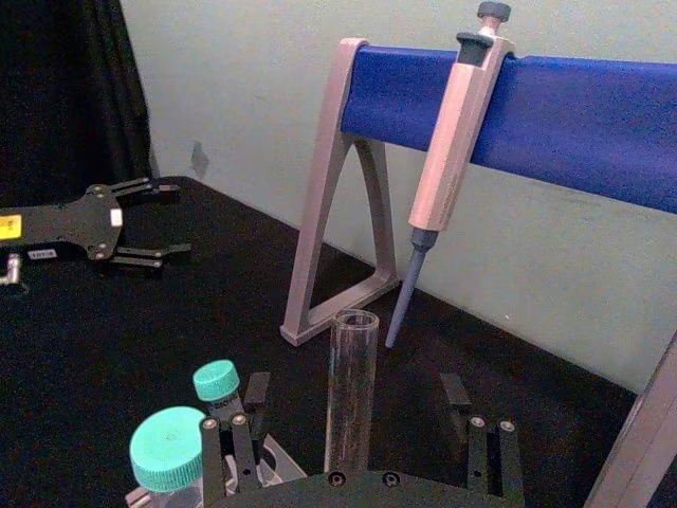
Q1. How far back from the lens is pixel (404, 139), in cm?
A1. 30.6 cm.

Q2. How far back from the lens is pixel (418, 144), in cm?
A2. 29.9 cm.

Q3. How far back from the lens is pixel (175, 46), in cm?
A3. 72.0 cm.

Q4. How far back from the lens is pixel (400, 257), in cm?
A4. 51.3 cm.

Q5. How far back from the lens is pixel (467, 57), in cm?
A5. 23.5 cm.

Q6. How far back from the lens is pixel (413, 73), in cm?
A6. 29.6 cm.

